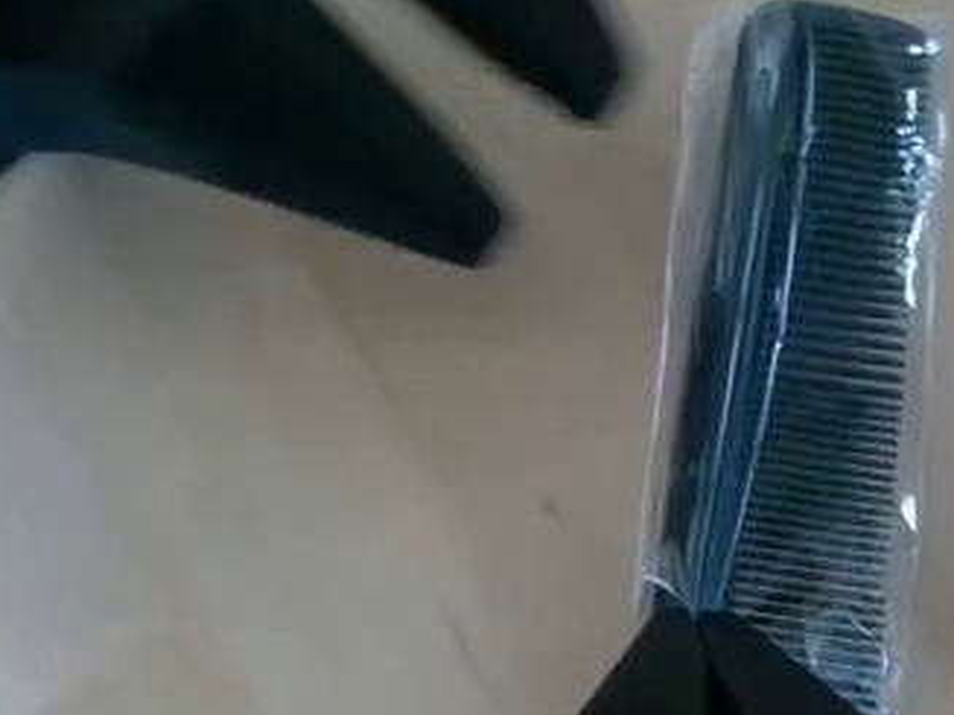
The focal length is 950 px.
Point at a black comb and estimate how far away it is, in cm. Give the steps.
Pixel: (783, 518)
Endpoints: (689, 347), (915, 367)
Size in the image = sqrt((915 - 689)^2 + (367 - 347)^2) = 227 px
True size ≈ 3.2 cm
Depth = focal length * true size / size in the image = 950 * 3.2 / 227 = 13.4 cm
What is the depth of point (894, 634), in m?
0.130
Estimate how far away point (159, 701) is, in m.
0.162
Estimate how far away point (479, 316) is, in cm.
15.6
